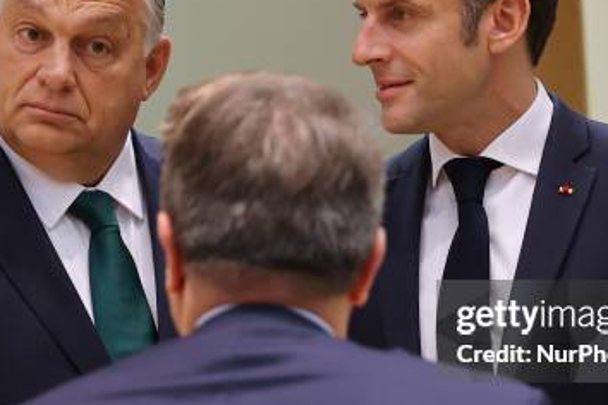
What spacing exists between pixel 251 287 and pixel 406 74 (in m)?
2.15

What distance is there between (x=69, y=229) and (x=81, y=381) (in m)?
1.86

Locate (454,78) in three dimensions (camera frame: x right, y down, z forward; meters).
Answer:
(0.23, -0.19, 5.22)

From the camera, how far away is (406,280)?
5076 mm

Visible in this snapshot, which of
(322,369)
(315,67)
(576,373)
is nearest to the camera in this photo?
(322,369)

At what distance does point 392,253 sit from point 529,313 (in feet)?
0.90

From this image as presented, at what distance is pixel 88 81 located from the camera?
16.3 feet

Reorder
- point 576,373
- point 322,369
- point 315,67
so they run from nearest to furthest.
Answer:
point 322,369 < point 576,373 < point 315,67

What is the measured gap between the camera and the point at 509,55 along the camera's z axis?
17.5 ft

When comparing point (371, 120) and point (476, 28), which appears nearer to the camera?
point (371, 120)

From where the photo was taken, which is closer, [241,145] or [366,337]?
[241,145]

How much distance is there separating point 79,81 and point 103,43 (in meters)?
0.12

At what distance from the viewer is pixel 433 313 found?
504cm

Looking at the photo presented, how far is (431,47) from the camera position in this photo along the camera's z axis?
5245 millimetres

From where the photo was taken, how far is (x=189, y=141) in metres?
3.14

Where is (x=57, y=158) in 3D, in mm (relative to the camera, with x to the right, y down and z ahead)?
(-365, -65, 4993)

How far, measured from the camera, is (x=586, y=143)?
5.20 metres

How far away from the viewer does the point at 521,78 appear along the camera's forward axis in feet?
17.5

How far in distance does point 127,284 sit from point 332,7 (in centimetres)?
359

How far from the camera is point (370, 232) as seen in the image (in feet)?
10.4

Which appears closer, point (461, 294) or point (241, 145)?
point (241, 145)

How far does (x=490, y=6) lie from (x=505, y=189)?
326 millimetres

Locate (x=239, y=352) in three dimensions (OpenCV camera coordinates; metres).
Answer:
(-0.06, 0.13, 3.01)
